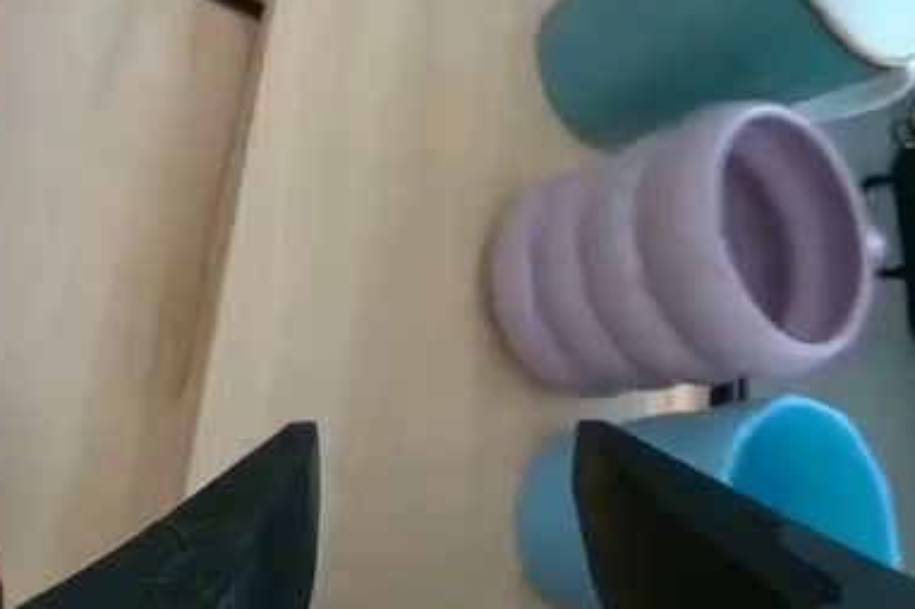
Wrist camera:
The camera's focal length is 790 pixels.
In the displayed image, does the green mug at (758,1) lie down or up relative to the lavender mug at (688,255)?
up
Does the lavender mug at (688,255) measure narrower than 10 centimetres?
Yes.
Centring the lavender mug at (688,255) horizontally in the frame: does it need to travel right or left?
left
